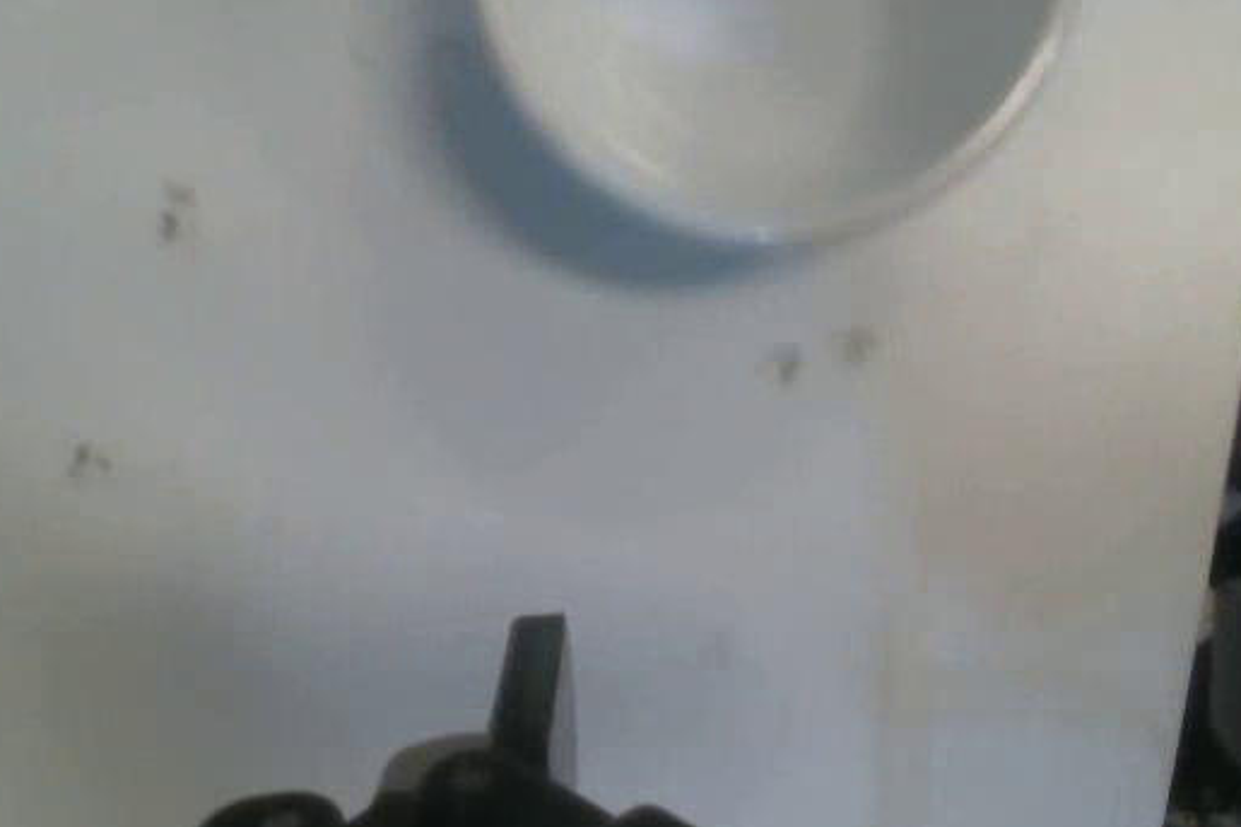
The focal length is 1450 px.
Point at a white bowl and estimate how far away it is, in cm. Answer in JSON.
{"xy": [765, 18], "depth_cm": 40.6}
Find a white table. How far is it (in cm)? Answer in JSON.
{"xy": [213, 427], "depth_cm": 41.4}
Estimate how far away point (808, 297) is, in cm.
41.0
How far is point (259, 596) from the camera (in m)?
0.414
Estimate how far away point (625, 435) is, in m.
0.415
